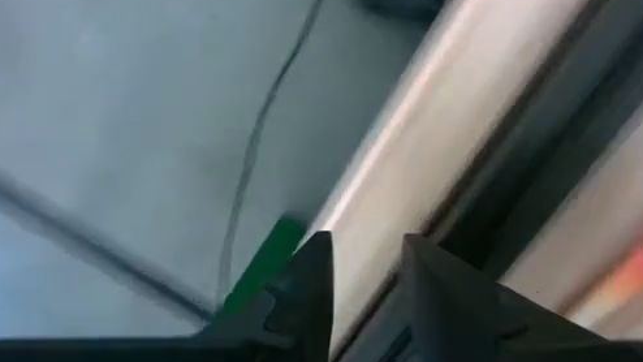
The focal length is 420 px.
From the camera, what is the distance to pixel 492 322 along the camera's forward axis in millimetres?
62

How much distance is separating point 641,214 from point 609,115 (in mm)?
30

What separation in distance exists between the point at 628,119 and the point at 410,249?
66 millimetres

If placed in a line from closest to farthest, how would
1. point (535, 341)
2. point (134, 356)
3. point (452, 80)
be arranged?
point (134, 356)
point (535, 341)
point (452, 80)

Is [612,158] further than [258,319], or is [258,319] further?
[612,158]

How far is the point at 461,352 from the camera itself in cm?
7.0

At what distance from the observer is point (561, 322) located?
6.2 cm

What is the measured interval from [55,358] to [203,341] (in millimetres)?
12

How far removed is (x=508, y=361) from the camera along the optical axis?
0.056m

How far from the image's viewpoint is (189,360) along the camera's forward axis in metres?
0.035

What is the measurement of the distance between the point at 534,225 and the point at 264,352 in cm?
9.8

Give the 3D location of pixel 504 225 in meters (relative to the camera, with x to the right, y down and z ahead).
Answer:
(0.051, 0.012, 0.115)

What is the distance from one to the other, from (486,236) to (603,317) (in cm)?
4.6

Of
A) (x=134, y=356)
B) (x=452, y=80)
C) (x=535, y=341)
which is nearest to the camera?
(x=134, y=356)

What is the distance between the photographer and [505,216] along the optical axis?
0.115 meters

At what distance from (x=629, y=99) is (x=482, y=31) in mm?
41

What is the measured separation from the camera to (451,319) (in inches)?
2.92

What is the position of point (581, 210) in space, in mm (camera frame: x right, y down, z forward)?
(71, 8, 113)

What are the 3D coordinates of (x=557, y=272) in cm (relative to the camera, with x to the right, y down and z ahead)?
(6.8, 2.7, 12.0)

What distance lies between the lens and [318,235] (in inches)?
4.09

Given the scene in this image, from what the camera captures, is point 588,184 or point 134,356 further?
point 588,184

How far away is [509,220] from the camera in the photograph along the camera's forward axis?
115 millimetres
